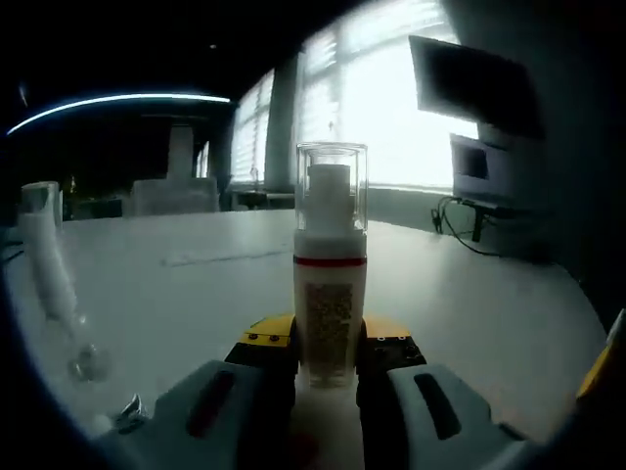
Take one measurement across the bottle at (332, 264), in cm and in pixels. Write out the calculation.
True size ≈ 2.7 cm
Edge pixels: (294, 264), (365, 265)
Size in the image = √((365 - 294)² + (265 - 264)²) = 71 px
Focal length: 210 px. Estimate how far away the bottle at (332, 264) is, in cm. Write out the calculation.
Distance from the camera = focal length × true size / size in the image = 210 × 2.7 / 71 = 8.0 cm
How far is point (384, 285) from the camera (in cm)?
25.2
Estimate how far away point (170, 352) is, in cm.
10.3
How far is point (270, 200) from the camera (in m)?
1.554
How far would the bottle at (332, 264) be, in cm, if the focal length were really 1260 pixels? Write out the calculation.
Distance from the camera = focal length × true size / size in the image = 1260 × 2.7 / 71 = 47.9 cm
